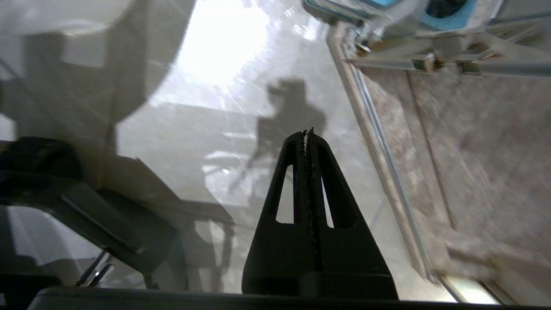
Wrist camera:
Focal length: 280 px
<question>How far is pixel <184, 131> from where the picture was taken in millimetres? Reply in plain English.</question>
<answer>Pixel <184, 131> appears at a camera distance of 543mm.</answer>
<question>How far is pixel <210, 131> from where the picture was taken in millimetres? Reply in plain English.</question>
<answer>Pixel <210, 131> appears at a camera distance of 548mm.</answer>
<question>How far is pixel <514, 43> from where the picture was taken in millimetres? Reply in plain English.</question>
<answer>Pixel <514, 43> appears at a camera distance of 191mm.</answer>
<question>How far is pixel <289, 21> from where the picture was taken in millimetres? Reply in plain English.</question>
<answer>Pixel <289, 21> appears at a camera distance of 493mm.</answer>
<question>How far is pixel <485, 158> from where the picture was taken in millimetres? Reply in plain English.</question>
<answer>Pixel <485, 158> appears at a camera distance of 605mm.</answer>
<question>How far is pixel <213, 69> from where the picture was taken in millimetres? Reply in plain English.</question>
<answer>Pixel <213, 69> appears at a camera distance of 511mm.</answer>
